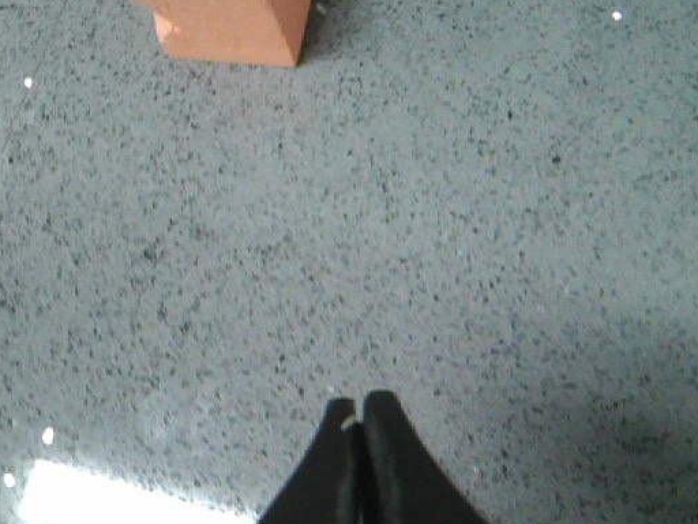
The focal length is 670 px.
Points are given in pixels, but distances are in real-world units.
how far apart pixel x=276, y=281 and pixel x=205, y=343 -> 3.6 centimetres
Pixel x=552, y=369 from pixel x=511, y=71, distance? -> 12.5 centimetres
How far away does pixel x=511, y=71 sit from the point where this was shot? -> 28.2 centimetres
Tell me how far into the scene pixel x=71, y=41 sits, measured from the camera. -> 31.9 centimetres
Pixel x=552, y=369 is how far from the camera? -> 24.3 centimetres
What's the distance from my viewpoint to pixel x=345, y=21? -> 30.2 centimetres
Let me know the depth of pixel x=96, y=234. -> 28.6 centimetres
